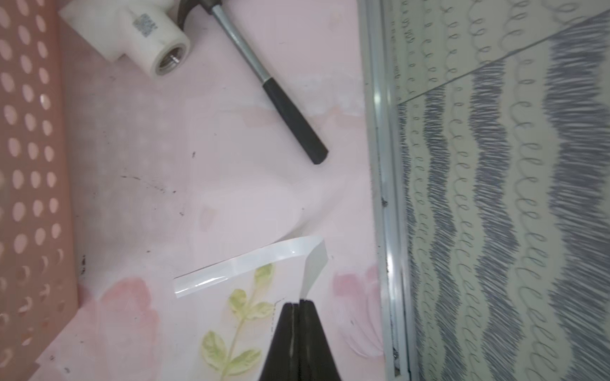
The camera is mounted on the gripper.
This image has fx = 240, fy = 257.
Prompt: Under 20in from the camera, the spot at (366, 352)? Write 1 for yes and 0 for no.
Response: 1

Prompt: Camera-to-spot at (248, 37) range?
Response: It's 7.9in away.

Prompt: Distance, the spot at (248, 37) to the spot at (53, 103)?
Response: The distance is about 5.7in.

